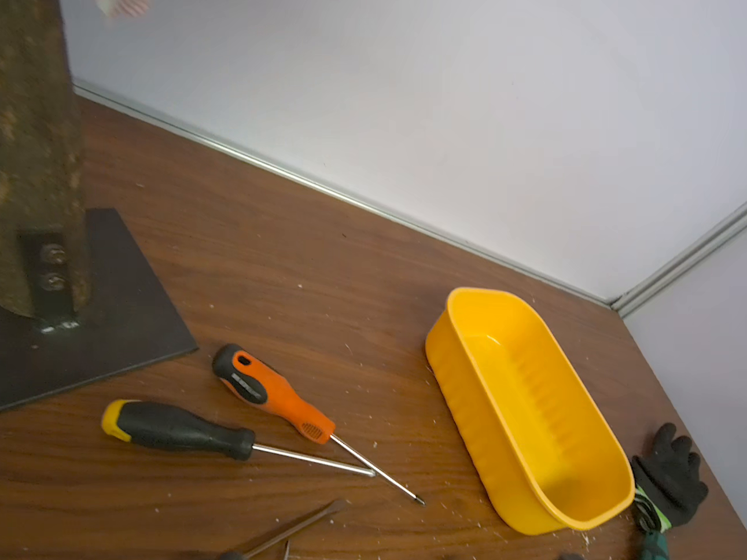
> If I poke the black-handled screwdriver at pixel 150,423 on its right side, will it slide toward the centre of the photo?
1) yes
2) no
2
> If the wrist turned the camera away from the black-handled screwdriver at pixel 150,423, would it be turning right or left?
1) left
2) right
2
> Would the orange screwdriver at pixel 258,385 appear on the left or right if this photo were shown unmirrored?
1) right
2) left
2
